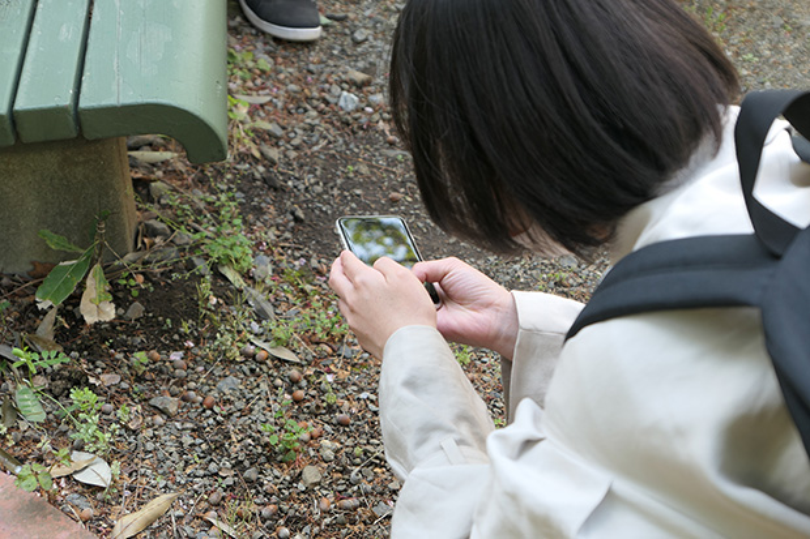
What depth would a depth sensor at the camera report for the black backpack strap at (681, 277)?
~1.26 m
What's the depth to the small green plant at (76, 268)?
~1.96 m
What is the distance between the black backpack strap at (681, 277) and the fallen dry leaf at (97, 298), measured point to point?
~0.99 m
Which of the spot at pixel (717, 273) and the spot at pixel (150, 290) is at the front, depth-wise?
the spot at pixel (717, 273)
